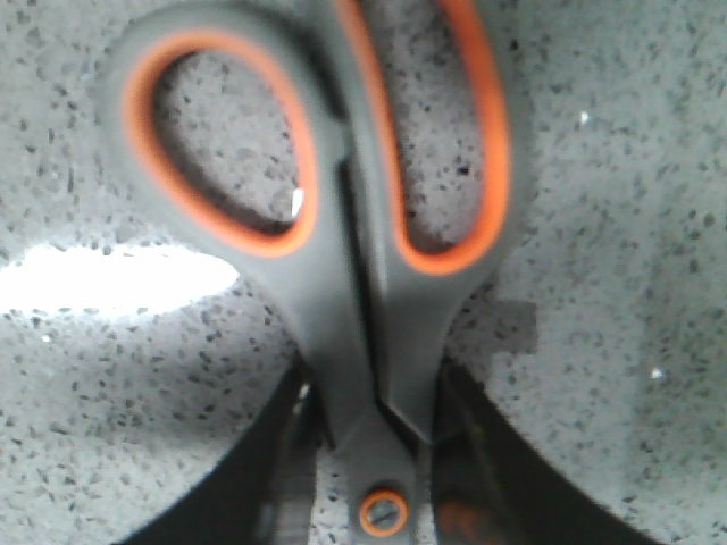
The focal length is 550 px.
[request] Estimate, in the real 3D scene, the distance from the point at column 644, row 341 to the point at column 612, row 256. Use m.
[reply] Approximately 0.02 m
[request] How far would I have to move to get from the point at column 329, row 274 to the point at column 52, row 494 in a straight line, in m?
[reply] Approximately 0.08 m
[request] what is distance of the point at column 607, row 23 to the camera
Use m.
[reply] Approximately 0.11 m
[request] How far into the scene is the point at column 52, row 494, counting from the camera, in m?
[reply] Approximately 0.12 m
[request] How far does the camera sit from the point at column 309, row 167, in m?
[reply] Approximately 0.11 m
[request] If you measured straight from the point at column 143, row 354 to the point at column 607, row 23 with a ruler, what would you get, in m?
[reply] Approximately 0.12 m
